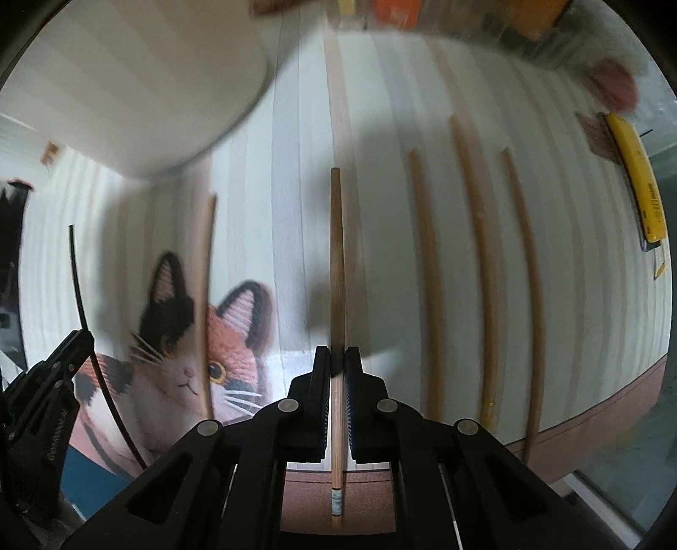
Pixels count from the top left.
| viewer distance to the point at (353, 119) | 13.4 centimeters. |
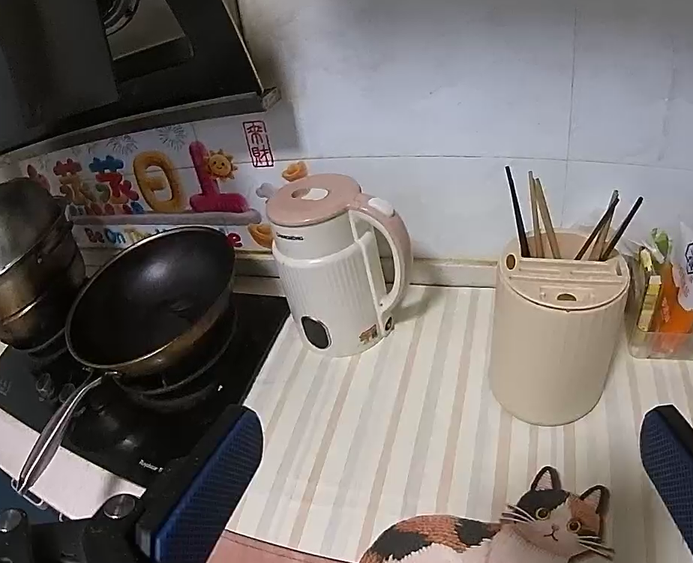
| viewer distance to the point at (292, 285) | 62.1 centimeters. |
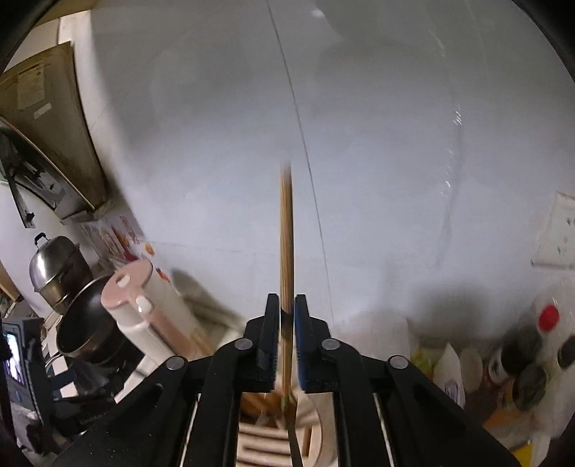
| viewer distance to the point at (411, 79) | 10.6 centimeters. |
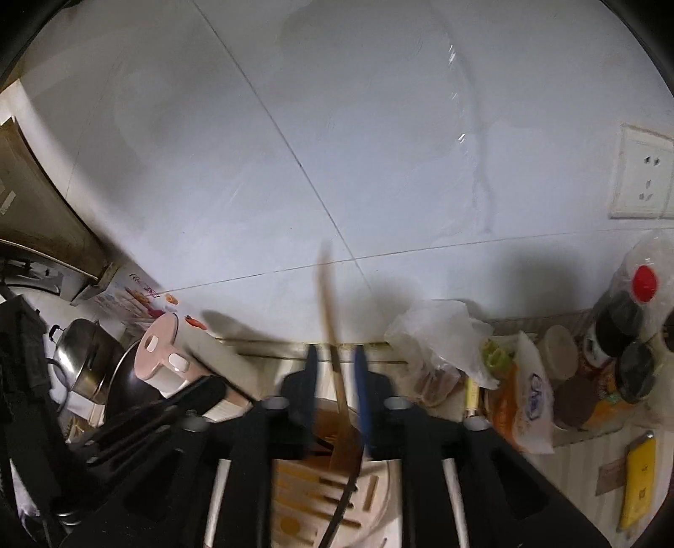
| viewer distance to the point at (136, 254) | 32.0 centimeters. |
